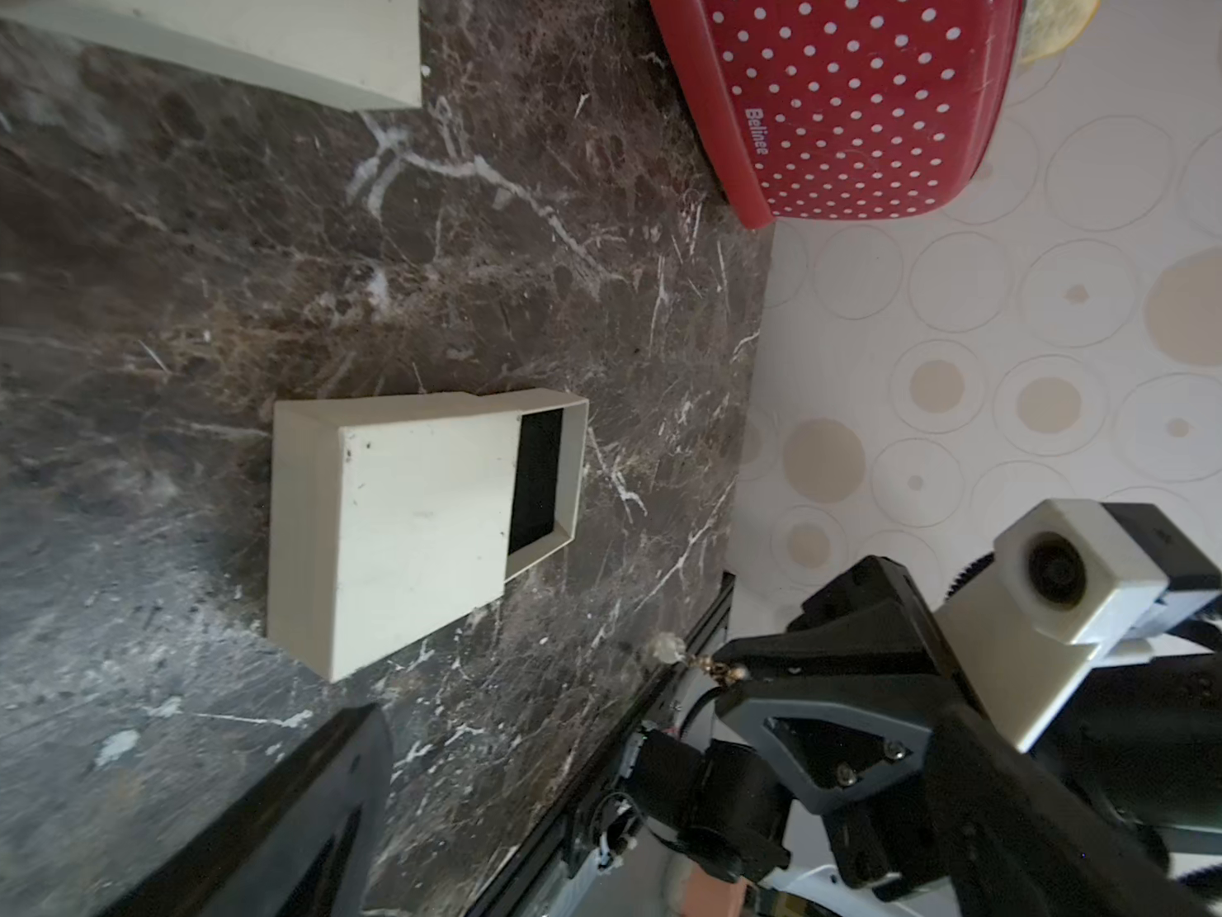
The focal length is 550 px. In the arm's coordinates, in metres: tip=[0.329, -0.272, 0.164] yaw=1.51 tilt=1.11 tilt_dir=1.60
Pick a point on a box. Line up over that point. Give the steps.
Box: pixel (402, 517)
Where the gripper would land: (173, 517)
Offset right in the picture ~ 0.044 m
Offset up in the picture ~ -0.014 m
Picture right, in the arm's axes = (cos(yaw), sin(yaw)) = (cos(1.51), sin(1.51)) = (0.061, 0.998)
Picture up, in the arm's axes = (-sin(yaw), cos(yaw)) = (-0.998, 0.061)
Move = offset right * picture right + offset up * picture up = 0.044 * (0.061, 0.998) + (-0.014) * (-0.998, 0.061) = (0.017, 0.043) m
New position = tip + move = (0.329, -0.272) + (0.017, 0.043) = (0.346, -0.229) m
Distance to move = sqrt(0.017**2 + 0.043**2) = 0.046 m
Lined up before the move (within 0.02 m)? 0.046 >= 0.02, so no
